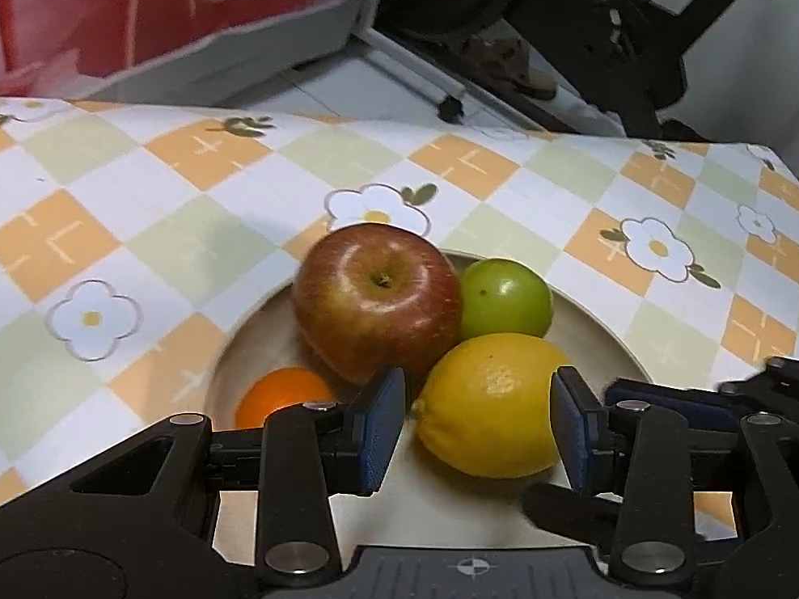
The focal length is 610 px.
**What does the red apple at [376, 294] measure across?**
My estimate is 6.3 cm.

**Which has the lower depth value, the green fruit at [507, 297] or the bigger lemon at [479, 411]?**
The nearer one is the bigger lemon.

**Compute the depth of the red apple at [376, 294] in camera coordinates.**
The camera is 21.4 cm from the red apple at [376, 294].

